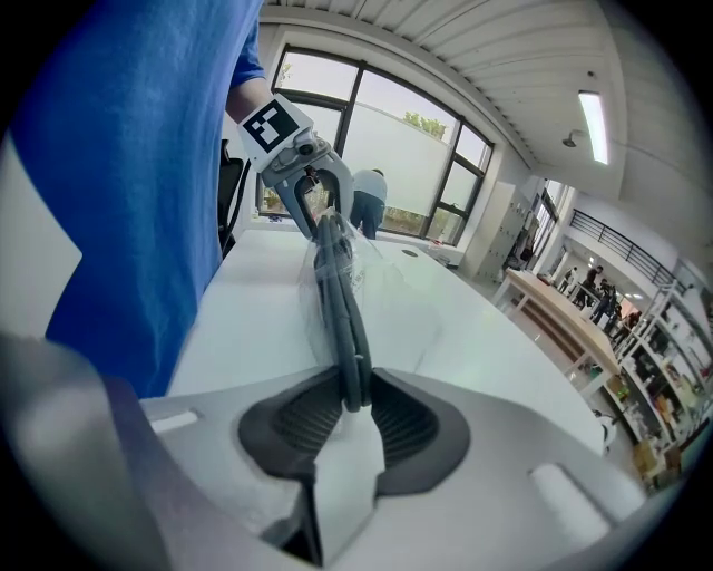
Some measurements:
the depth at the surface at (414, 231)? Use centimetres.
It's 276 centimetres away.
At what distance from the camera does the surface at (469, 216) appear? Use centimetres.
About 273 centimetres.
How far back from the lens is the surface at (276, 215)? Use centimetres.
It's roughly 196 centimetres from the lens.
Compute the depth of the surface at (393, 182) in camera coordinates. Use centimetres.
Estimated at 217 centimetres.
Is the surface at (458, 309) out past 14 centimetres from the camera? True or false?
true
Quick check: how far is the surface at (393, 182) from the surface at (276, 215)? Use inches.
Approximately 66 inches.
